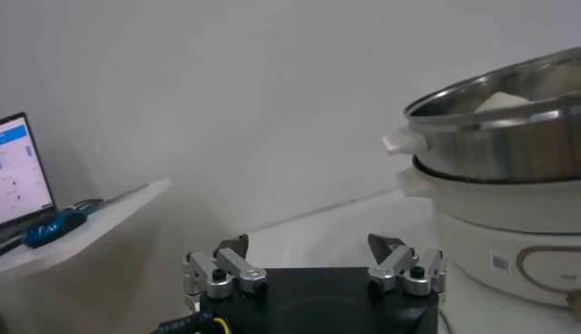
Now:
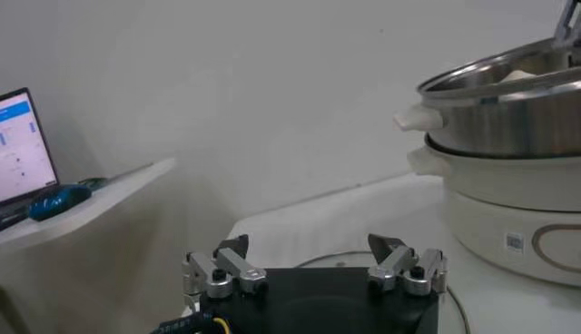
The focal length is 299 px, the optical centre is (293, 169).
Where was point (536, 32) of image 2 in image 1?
[519, 50]
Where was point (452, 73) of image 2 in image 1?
[438, 94]
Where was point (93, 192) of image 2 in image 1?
[89, 216]
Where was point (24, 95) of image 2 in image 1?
[22, 119]
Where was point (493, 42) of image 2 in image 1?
[479, 60]
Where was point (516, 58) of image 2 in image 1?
[499, 79]
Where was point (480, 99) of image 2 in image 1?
[462, 125]
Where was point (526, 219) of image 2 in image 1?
[510, 240]
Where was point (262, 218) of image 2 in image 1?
[258, 235]
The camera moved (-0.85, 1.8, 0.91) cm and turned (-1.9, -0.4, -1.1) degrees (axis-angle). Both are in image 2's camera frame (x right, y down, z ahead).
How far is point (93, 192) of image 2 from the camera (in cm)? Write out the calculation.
Match in image 1: (89, 216)
Lens distortion: small
Corrected for the turn = (89, 216) rotated by (1.9, 0.4, 1.1) degrees = (92, 202)
Parallax in y = 202 − 192 = 10 px
Pixels from centre = 202 − 169 = 33 px
Depth = (focal length × move down − pixels from centre × move ahead) ÷ parallax = (299 × 1.8 − 33 × 0.91) ÷ 10 = (538.2 − 30.03) ÷ 10 = 508.17 ÷ 10 = 50.8 cm
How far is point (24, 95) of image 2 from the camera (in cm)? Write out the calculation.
Match in image 1: (22, 119)
Lens distortion: small
Corrected for the turn = (22, 119) rotated by (1.9, 0.4, 1.1) degrees = (25, 104)
Parallax in y = 104 − 95 = 9 px, too small to triangulate
Depth ≈ 65.9 cm
